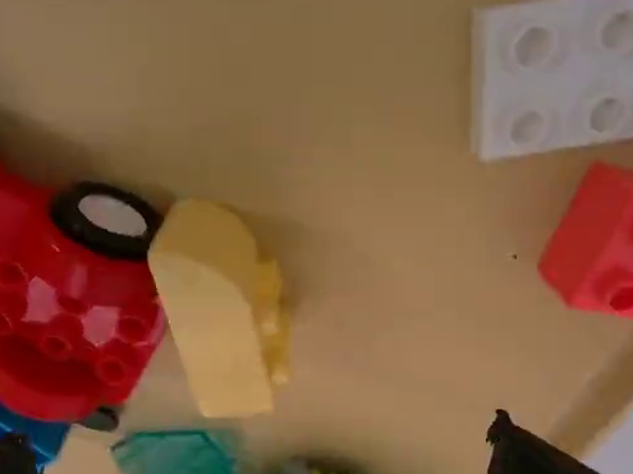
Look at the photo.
Q1. Is the strip of image to the left of the red block seen at [610, 243] wider than the strip to its right?
A1. Yes.

Q2. Which way in the image should the pale yellow sloped block seen at [212, 314] be dragged so it ends up nearer the red block seen at [610, 243], left or right?
A2. Right.

Q3. Is the pale yellow sloped block seen at [212, 314] lost if only the right half of the frame is kept?
A3. Yes.

Q4. If you pull the white block seen at [569, 65] toward the centre of the photo, on which side of it are you, right or left?
A4. Left.

